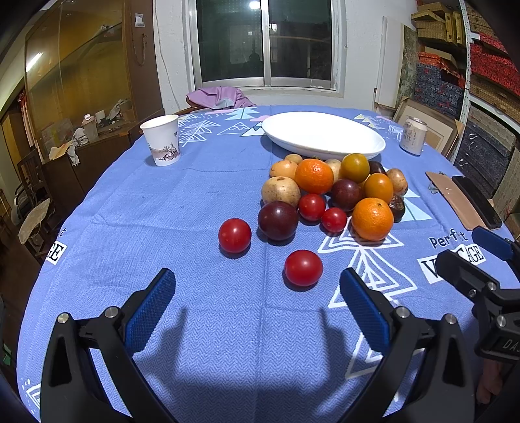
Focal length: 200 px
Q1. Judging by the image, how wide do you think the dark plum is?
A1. I'd estimate 38 millimeters.

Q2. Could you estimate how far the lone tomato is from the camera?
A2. 148 millimeters from the camera.

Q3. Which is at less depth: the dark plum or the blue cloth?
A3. The dark plum is the nearer one.

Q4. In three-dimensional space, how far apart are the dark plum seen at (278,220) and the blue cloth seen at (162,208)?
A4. roughly 154 millimeters

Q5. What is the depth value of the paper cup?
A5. The camera is 303 millimeters from the paper cup.

